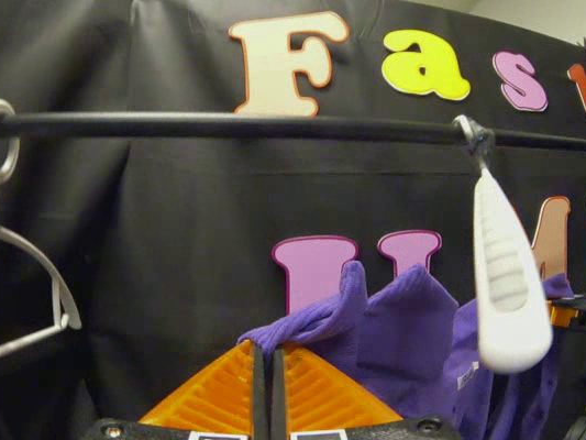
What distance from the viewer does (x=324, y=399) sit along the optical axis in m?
0.099

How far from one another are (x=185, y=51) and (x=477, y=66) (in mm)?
728

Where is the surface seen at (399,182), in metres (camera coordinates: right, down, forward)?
(0.199, -0.075, 0.629)

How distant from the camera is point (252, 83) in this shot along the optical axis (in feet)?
2.096

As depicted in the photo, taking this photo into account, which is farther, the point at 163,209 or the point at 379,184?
the point at 379,184

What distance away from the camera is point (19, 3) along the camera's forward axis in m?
0.269

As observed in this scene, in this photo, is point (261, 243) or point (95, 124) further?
point (261, 243)

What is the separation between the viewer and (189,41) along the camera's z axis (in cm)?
65.1

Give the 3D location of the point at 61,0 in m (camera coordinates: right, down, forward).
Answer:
(-0.368, -0.382, 0.358)

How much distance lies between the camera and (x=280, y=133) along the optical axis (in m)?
0.208

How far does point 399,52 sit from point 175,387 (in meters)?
0.890

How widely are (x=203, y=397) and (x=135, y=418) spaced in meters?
0.529

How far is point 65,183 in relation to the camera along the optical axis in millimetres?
414

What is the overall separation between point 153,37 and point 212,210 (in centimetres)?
47.9

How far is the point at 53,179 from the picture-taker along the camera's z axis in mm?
392

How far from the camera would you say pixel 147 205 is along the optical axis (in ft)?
1.783

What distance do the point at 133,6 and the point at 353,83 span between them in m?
0.584

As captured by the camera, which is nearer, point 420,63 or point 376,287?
point 376,287

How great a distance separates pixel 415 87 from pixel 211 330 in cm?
67.3

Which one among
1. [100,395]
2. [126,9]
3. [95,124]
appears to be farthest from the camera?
[126,9]

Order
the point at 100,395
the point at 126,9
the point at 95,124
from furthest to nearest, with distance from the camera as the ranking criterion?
the point at 126,9, the point at 100,395, the point at 95,124

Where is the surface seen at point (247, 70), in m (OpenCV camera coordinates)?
(-0.089, -0.339, 0.645)

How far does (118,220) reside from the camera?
0.521 m
